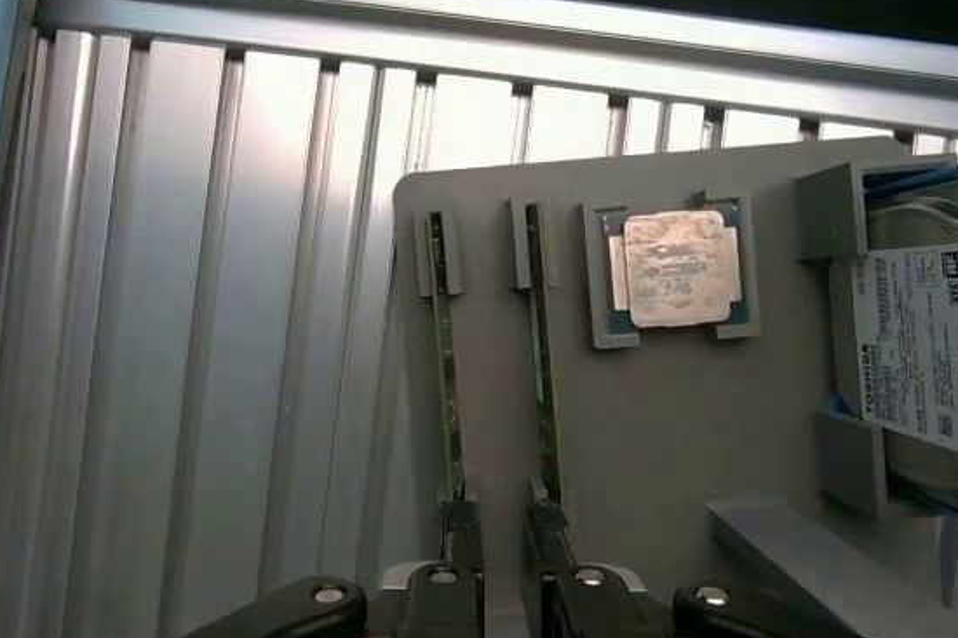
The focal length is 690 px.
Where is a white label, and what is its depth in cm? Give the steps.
Location: (931, 305)
Endpoints: (931, 248), (931, 441)
Span in pixels = 441 - 248 = 193 px
True span ≈ 6.1 cm
Depth = focal length × true span / span in pixels = 690 × 6.1 / 193 = 21.8 cm
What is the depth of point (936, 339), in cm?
20.7
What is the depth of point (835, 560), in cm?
21.8
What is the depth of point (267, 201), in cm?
28.2
